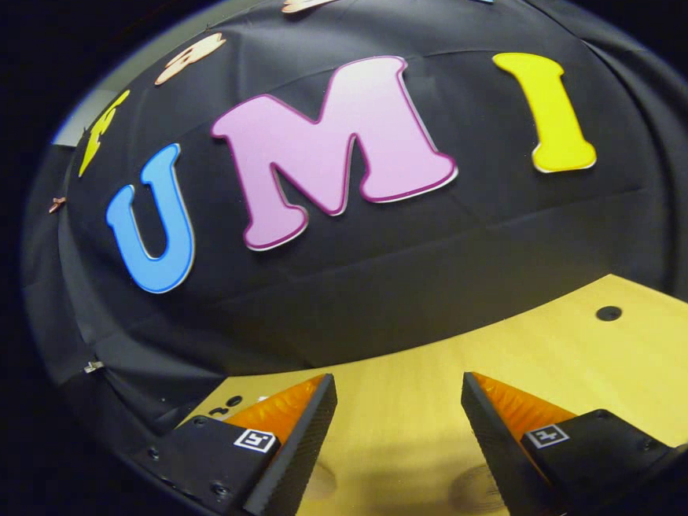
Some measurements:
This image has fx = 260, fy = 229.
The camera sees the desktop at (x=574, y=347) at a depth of 0.24 meters.
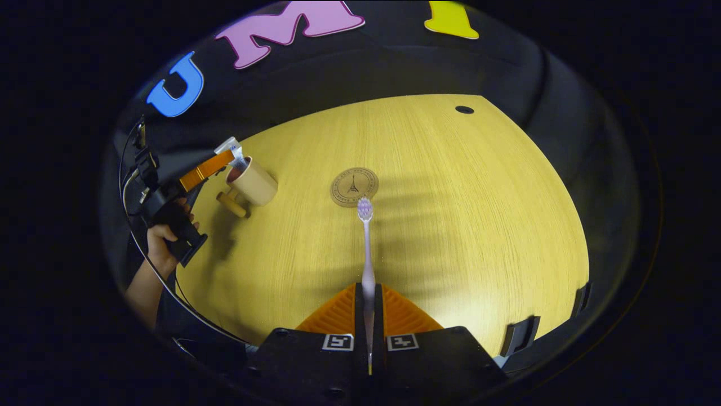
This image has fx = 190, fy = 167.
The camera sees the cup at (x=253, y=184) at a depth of 0.31 meters.
